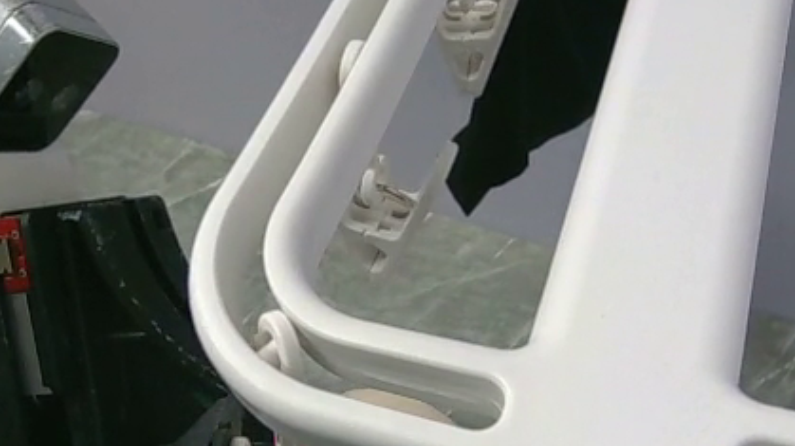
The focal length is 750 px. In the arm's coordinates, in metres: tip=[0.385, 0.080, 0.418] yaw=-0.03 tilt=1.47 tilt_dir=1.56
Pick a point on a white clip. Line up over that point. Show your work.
White clip: at (386, 215)
Spot straight below the gripper: (287, 418)
Error right in the picture ≈ 0.022 m
Error up in the picture ≈ 0.051 m
Picture right, in the arm's axes = (cos(yaw), sin(yaw)) = (cos(-0.03), sin(-0.03)) = (1.000, -0.030)
Picture up, in the arm's axes = (-sin(yaw), cos(yaw)) = (0.030, 1.000)
Move = error right × picture right + error up × picture up = 0.022 × (1.000, -0.030) + 0.051 × (0.030, 1.000) = (0.024, 0.050) m
New position = tip + move = (0.385, 0.080) + (0.024, 0.050) = (0.409, 0.130) m
Length of the move = √(0.024² + 0.050²) = 0.055 m
Lined up before moving (within 0.02 m)? 0.055 ≥ 0.02, so no
